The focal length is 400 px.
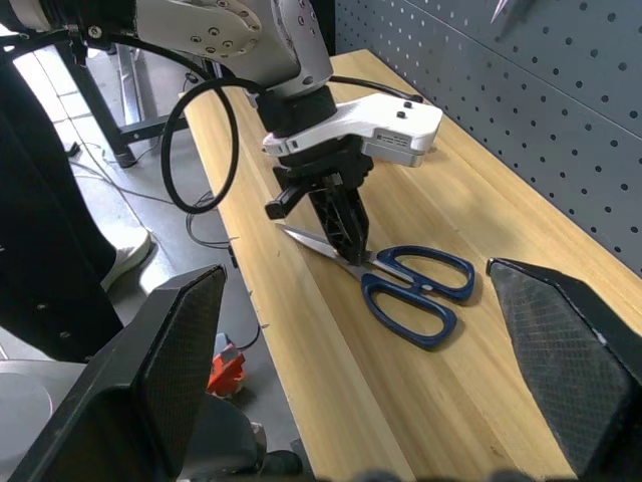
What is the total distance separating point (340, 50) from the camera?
66.1cm

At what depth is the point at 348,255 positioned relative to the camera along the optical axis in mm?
319

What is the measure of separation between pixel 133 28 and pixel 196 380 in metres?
0.197

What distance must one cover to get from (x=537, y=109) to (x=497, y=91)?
0.050 meters

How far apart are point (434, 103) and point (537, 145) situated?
0.153m

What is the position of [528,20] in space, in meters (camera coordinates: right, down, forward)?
(0.171, -0.178, 0.315)

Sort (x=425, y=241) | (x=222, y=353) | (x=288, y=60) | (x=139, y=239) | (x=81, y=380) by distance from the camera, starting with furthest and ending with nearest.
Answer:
1. (x=139, y=239)
2. (x=222, y=353)
3. (x=425, y=241)
4. (x=288, y=60)
5. (x=81, y=380)

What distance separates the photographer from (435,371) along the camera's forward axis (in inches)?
10.54

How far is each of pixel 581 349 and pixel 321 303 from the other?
24.5 cm

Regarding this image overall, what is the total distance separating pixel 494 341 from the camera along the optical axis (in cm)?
27.8

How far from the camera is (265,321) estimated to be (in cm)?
30.0

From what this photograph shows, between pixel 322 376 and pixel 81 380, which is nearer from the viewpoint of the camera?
pixel 81 380

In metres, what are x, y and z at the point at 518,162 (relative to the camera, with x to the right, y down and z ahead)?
(0.193, -0.076, 0.374)

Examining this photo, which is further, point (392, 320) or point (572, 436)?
point (392, 320)

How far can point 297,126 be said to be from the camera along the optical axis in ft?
0.848

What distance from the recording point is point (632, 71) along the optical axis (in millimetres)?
256

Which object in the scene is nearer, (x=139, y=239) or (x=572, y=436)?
(x=572, y=436)

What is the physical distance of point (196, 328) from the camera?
0.273 ft

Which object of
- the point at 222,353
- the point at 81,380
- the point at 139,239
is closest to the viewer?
the point at 81,380

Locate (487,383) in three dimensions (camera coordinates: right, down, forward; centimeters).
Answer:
(11.3, 9.3, 26.0)

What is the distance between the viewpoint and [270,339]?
289 millimetres

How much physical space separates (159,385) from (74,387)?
0.013 meters

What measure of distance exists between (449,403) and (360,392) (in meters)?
0.057
